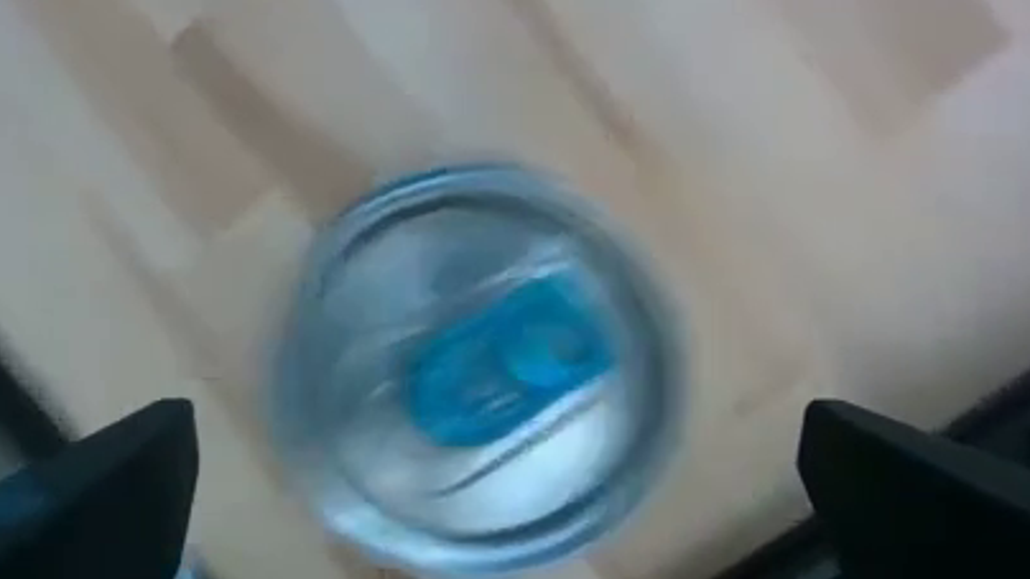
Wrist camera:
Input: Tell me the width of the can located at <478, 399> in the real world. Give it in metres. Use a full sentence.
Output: The breadth of the can located at <478, 399> is about 0.12 metres.
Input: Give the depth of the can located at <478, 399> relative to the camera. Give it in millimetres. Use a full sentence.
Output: The can located at <478, 399> is at a depth of 245 millimetres.
